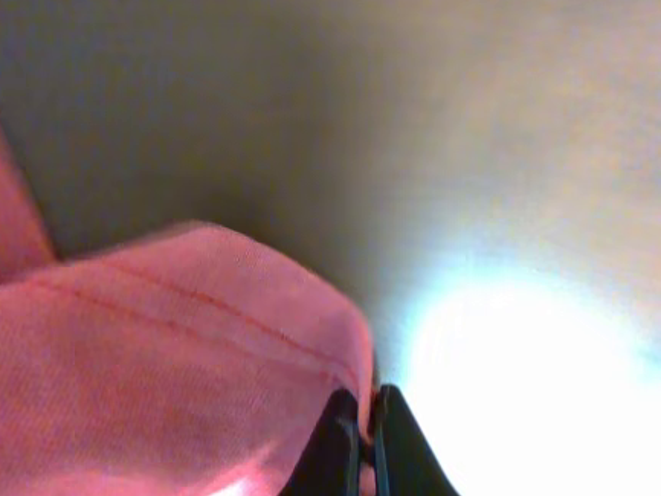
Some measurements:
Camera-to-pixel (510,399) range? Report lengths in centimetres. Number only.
10

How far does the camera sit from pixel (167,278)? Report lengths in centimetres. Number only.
9

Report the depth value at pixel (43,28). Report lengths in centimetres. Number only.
9

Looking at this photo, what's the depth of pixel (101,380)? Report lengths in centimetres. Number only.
10

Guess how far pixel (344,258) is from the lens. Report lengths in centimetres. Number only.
10

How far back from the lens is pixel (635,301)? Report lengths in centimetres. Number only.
10

